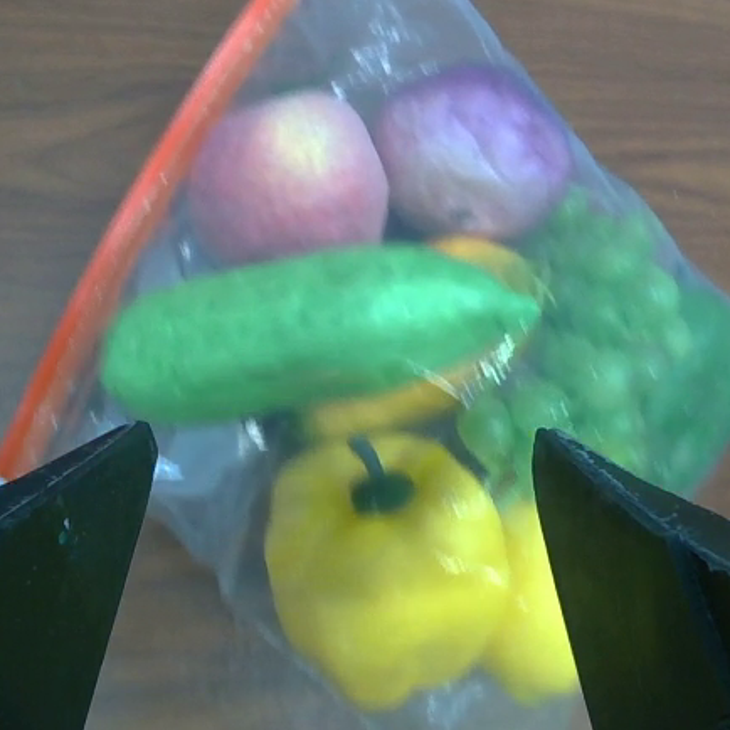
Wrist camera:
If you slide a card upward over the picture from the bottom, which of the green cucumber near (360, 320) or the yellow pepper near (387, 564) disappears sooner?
The yellow pepper
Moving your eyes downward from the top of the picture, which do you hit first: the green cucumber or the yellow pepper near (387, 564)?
The green cucumber
